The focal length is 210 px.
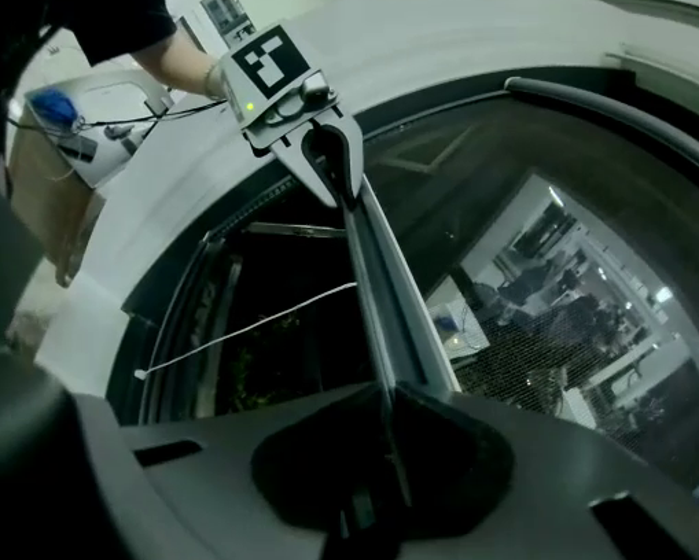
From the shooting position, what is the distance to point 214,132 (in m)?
0.357

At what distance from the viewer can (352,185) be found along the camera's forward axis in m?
0.220

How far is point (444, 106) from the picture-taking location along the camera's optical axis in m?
0.303

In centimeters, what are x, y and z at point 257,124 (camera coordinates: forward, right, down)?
(17.2, -9.5, -15.1)

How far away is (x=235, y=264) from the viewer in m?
0.488

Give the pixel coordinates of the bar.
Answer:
(376, 294)

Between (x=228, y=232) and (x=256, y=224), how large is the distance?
66 mm

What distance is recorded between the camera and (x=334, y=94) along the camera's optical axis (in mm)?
176

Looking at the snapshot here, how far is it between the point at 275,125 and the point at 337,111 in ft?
0.228

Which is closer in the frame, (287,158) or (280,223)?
(287,158)

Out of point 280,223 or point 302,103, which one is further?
point 280,223

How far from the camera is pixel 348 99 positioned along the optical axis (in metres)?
0.345

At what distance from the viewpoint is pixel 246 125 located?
0.529ft

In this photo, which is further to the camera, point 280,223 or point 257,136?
point 280,223

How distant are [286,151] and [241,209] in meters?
0.300

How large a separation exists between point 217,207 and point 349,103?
37.7 cm

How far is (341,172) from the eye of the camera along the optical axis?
227 millimetres

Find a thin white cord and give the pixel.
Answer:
(247,325)

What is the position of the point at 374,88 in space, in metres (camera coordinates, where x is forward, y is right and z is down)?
(0.330, 0.034, -0.389)
